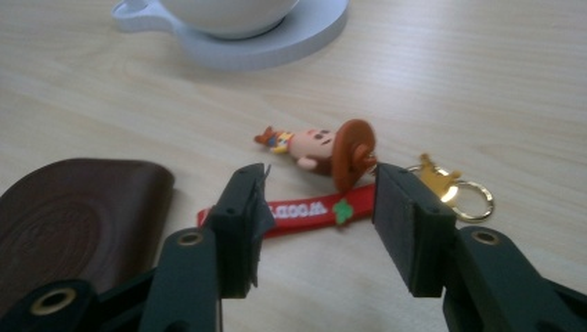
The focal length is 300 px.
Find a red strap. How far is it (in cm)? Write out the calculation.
Position in the image: (310, 213)
Endpoints: (317, 198), (322, 226)
Span in the image = √((322 − 317)² + (226 − 198)²) = 28 px
Real span ≈ 1.4 cm
Depth = focal length × real span / span in the image = 300 × 1.4 / 28 = 15.0 cm
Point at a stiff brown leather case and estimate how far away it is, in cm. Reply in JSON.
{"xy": [85, 208], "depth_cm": 14.6}
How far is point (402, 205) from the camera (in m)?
0.079
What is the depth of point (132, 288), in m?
0.061
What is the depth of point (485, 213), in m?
0.139
